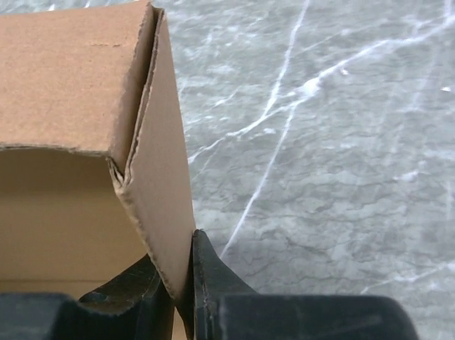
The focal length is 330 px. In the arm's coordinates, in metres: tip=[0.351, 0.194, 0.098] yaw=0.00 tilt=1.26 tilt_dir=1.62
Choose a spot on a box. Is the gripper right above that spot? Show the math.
Box: at (20, 107)
Spot straight below the gripper: (185, 238)
Error right in the image ≈ -0.016 m
Error up in the image ≈ 0.005 m
Image right, in the arm's axes = (cos(yaw), sin(yaw)) = (cos(0.00), sin(0.00)) = (1.000, 0.000)
Image up, in the arm's axes = (-sin(yaw), cos(yaw)) = (0.000, 1.000)
Move = error right * image right + error up * image up = -0.016 * (1.000, 0.000) + 0.005 * (0.000, 1.000) = (-0.016, 0.005) m
Target = tip + move = (0.351, 0.194) + (-0.016, 0.005) = (0.335, 0.199) m
Distance to move = sqrt((-0.016)^2 + 0.005^2) = 0.017 m
Lined up (within 0.02 m)? 0.017 < 0.02, so yes
